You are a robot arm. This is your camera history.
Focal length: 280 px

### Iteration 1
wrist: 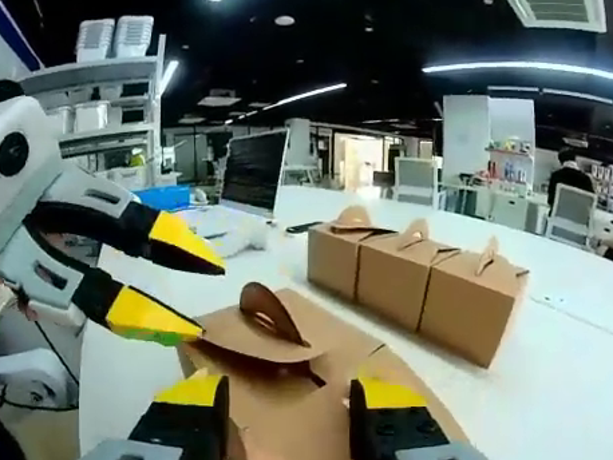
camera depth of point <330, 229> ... 39.0cm

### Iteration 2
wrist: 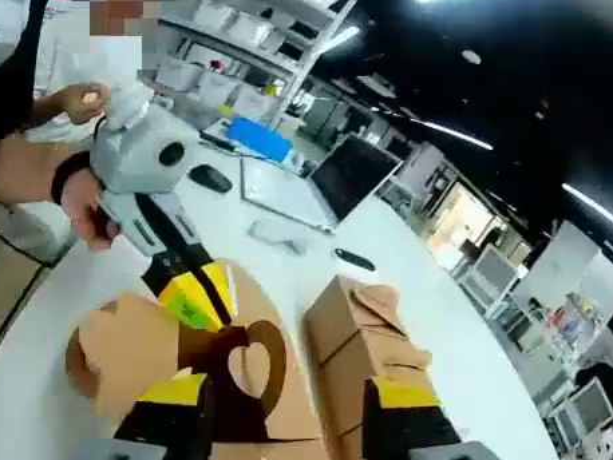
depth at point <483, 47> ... 196.8cm
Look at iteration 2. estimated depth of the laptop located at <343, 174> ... 81.9cm
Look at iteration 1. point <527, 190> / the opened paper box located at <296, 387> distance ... 374.0cm

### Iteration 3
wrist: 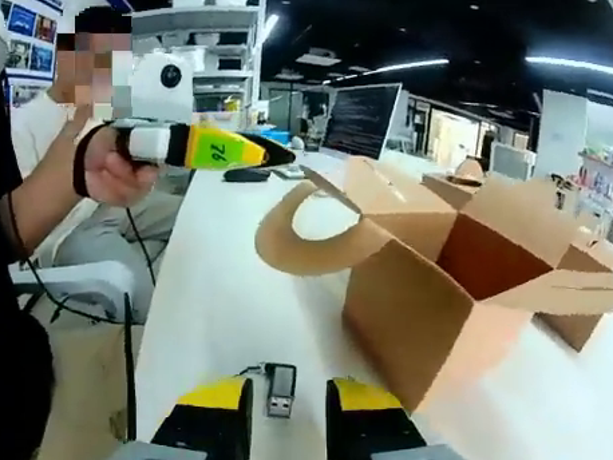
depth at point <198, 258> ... 26.9cm
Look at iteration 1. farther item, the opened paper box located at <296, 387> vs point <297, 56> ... Point <297, 56>
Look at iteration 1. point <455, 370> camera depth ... 21.8cm
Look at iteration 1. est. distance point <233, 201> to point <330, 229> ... 57.5cm
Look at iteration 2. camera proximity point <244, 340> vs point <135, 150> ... Point <135, 150>
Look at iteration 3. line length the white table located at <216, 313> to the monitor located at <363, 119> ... 71.6cm
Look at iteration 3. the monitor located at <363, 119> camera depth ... 75.7cm
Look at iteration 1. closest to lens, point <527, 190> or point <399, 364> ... Point <399, 364>
